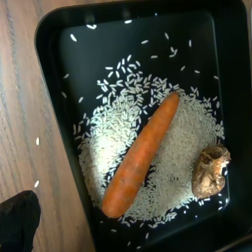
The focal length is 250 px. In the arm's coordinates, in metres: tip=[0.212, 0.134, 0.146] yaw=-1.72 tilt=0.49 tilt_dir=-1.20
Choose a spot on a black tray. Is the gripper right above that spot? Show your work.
Black tray: at (64, 75)
Spot straight below the gripper: (86, 117)
Error right in the picture ≈ -0.017 m
Error up in the picture ≈ 0.039 m
Picture right, in the arm's axes = (cos(yaw), sin(yaw)) = (cos(-1.72), sin(-1.72)) = (-0.149, -0.989)
Picture up, in the arm's axes = (-sin(yaw), cos(yaw)) = (0.989, -0.149)
Move = error right × picture right + error up × picture up = -0.017 × (-0.149, -0.989) + 0.039 × (0.989, -0.149) = (0.041, 0.011) m
Goal = tip + move = (0.212, 0.134) + (0.041, 0.011) = (0.253, 0.145) m
Distance to move = √(0.041² + 0.011²) = 0.042 m
Lined up (within 0.02 m)? 0.042 ≥ 0.02, so no
